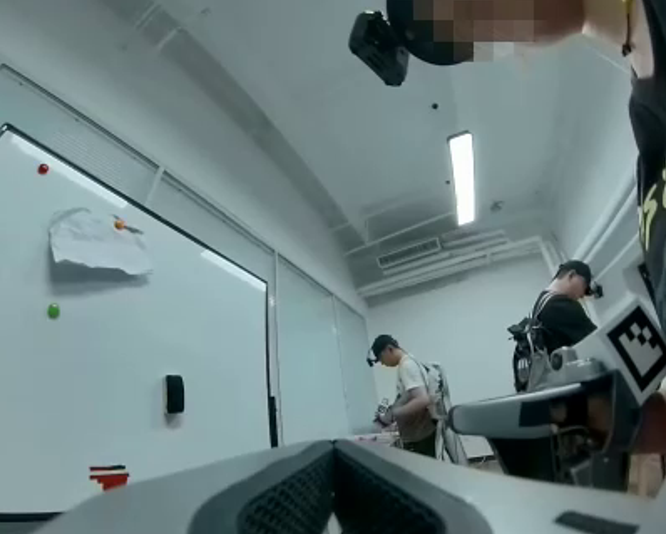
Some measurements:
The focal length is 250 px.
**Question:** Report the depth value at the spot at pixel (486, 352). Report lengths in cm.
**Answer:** 317.6 centimetres.

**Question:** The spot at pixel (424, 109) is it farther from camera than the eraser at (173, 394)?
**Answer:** Yep.

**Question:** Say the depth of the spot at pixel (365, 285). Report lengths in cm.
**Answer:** 416.6 centimetres.

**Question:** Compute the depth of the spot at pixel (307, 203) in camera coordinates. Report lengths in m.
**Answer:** 3.427 metres.

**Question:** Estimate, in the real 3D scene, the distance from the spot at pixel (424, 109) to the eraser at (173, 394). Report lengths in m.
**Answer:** 3.067 metres.

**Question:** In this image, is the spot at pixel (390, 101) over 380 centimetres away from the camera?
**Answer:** Nope.

